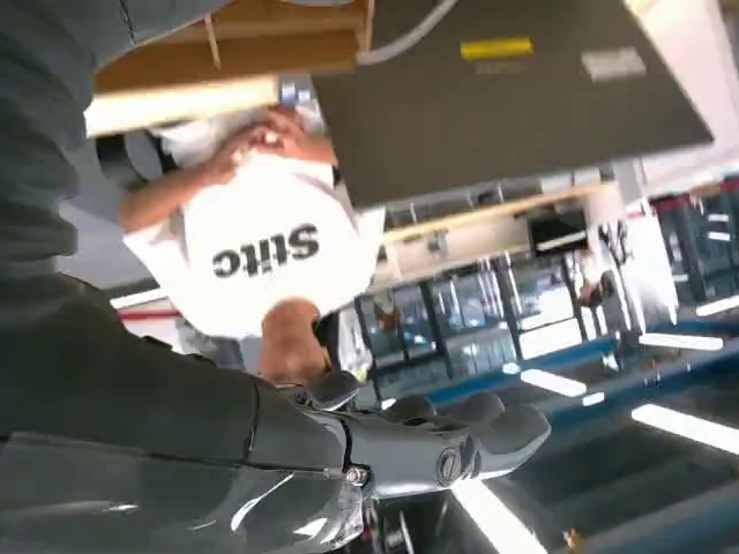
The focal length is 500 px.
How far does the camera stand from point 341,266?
3.480 ft

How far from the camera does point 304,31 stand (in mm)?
338

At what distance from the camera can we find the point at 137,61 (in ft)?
1.060

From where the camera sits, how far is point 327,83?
40.9cm

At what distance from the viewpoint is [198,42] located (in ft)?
1.075

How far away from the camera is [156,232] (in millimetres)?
1009

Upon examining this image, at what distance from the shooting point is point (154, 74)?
32.4 centimetres

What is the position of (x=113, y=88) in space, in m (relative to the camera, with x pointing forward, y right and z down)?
(0.321, -0.156, -0.116)

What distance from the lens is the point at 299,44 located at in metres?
0.338

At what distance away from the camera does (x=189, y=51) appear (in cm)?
32.8
